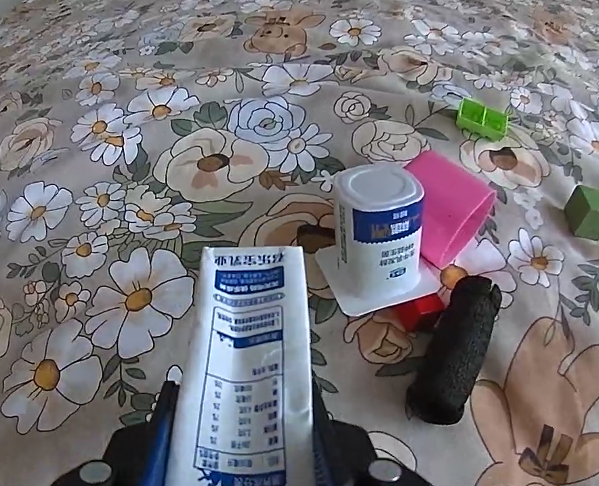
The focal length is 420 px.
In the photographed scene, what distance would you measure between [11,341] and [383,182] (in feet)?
0.859

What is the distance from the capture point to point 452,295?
0.758 feet

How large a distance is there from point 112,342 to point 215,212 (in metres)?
0.115

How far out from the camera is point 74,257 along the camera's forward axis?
0.269m

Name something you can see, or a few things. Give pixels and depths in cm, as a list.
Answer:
- black foam roll [453, 350]: 20.0 cm
- green tray [484, 116]: 32.3 cm
- red block [421, 311]: 22.7 cm
- pink cup [453, 208]: 23.7 cm
- green cube [589, 210]: 26.5 cm
- white yoghurt cup [378, 236]: 20.9 cm

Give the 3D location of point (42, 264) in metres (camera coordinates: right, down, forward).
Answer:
(-0.191, 0.012, 0.269)

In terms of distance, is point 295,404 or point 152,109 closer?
point 295,404

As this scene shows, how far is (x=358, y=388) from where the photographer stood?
0.212 metres

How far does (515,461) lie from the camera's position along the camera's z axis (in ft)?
0.589

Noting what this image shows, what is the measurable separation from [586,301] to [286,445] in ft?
0.843

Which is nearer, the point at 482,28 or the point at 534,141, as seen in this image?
the point at 534,141

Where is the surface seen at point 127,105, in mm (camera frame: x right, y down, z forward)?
(-169, -144, 382)

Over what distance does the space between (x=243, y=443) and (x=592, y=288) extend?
27.8 cm

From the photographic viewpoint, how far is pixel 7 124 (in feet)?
1.344

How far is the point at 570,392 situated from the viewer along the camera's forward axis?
0.658 ft

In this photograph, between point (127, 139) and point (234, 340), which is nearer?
point (234, 340)

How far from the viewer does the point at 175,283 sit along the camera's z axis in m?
0.256

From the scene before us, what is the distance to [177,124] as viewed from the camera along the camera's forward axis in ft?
1.170
